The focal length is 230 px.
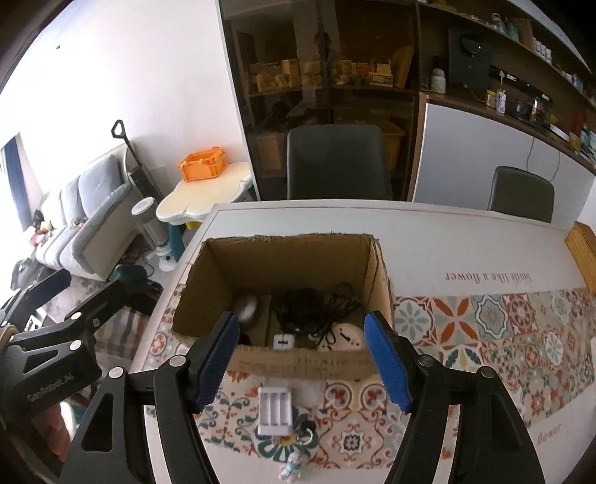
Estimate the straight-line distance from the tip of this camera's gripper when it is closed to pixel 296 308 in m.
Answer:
0.219

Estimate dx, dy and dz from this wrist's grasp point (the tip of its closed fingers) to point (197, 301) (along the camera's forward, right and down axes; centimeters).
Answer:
(14.3, -13.6, 2.2)

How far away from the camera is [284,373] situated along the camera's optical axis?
274 mm

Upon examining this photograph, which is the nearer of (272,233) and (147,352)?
(147,352)

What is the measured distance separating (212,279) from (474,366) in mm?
442

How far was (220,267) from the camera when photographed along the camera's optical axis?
0.340 metres

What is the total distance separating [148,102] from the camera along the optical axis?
3.666ft

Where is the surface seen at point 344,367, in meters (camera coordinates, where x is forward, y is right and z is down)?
(0.225, 0.047, 0.120)

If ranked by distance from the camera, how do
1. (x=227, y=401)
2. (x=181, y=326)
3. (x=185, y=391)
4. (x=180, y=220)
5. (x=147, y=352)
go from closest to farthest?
(x=185, y=391) < (x=181, y=326) < (x=227, y=401) < (x=147, y=352) < (x=180, y=220)

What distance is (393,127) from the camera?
0.959m

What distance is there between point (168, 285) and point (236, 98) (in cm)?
89.6

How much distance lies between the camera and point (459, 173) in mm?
840

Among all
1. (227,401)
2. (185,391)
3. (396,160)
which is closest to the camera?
(185,391)

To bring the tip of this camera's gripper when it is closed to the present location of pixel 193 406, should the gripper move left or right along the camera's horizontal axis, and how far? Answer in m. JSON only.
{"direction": "left", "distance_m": 0.038}

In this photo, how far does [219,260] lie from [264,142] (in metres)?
0.988

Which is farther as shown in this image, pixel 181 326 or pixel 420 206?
pixel 420 206

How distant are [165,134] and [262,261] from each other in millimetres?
1669

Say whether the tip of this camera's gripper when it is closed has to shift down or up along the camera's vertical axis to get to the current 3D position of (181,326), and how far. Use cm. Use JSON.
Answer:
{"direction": "down", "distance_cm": 4.4}

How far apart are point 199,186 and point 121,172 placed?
94.1 cm

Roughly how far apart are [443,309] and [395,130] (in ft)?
3.232

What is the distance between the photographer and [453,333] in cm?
31.4

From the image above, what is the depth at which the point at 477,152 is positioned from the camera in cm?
73.6

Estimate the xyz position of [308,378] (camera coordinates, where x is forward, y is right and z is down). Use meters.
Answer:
(0.296, 0.010, 0.175)

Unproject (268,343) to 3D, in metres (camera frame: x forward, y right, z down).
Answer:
(0.344, -0.053, 0.138)

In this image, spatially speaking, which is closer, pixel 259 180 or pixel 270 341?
pixel 270 341

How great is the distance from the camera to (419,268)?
41.5 cm

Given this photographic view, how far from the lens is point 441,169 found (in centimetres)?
85.5
